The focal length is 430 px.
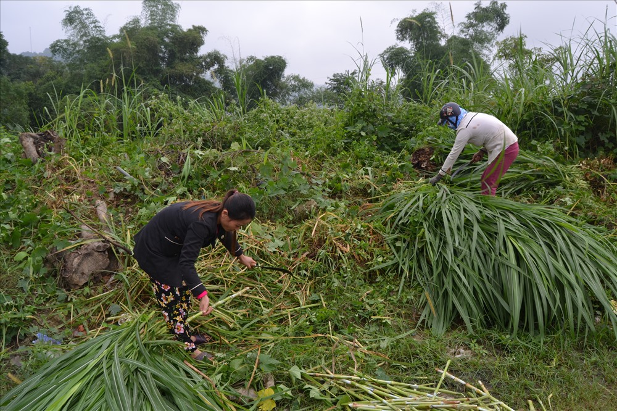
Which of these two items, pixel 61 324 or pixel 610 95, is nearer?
pixel 61 324

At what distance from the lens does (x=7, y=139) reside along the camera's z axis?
5.75 metres

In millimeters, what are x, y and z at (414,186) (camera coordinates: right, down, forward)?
(1185, -218, 4793)

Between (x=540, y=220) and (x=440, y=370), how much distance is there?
6.08 ft

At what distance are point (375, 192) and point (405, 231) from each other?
34.8 inches

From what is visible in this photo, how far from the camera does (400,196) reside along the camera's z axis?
4.39 m

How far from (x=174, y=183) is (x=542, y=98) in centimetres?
476

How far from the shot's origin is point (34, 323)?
129 inches

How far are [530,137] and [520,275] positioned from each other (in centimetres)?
296

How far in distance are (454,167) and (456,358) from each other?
107 inches

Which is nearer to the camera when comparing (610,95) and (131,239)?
(131,239)

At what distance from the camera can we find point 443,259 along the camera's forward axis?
11.9ft

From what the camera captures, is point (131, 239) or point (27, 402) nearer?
point (27, 402)

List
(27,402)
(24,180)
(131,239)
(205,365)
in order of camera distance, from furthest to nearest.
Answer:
(24,180), (131,239), (205,365), (27,402)

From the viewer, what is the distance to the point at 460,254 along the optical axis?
3.58m

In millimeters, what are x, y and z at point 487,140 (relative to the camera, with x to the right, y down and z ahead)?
(1906, -692, 4551)

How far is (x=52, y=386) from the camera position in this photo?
228 cm

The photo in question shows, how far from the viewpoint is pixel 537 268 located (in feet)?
11.1

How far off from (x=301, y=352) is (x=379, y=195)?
7.38 ft

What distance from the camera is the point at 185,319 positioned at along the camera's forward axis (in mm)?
2857

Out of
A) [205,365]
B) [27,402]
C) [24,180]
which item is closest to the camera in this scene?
[27,402]

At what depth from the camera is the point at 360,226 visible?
4.08m

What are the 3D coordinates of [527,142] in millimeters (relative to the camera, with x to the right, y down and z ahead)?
(2830, -810, 5535)
